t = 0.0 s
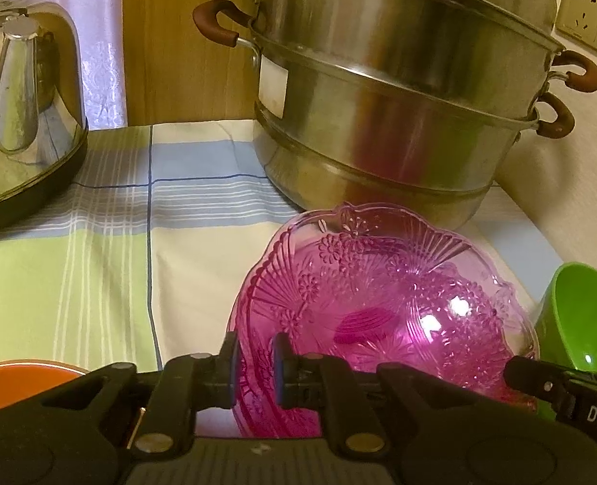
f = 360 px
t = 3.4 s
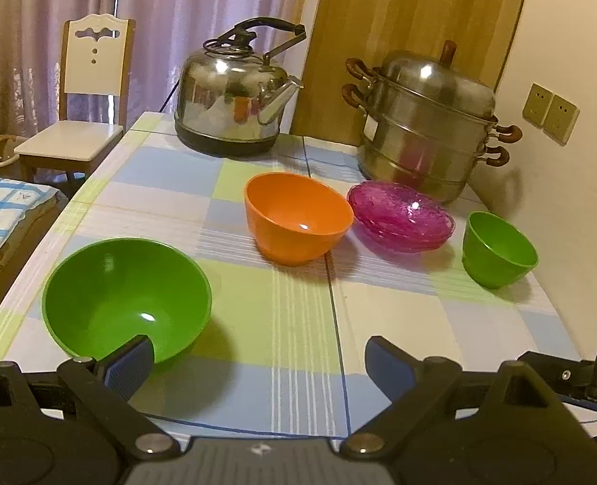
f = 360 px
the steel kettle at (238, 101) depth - 62.1 cm
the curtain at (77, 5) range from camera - 117.5 cm
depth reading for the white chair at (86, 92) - 138.6 cm
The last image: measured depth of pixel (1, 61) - 126.2 cm
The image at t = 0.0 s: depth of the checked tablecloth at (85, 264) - 24.6 cm
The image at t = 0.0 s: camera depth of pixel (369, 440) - 6.1 cm
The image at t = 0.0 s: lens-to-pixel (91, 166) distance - 33.8 cm
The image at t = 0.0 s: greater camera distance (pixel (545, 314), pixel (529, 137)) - pixel (529, 137)
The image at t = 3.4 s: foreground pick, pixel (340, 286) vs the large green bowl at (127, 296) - the large green bowl at (127, 296)
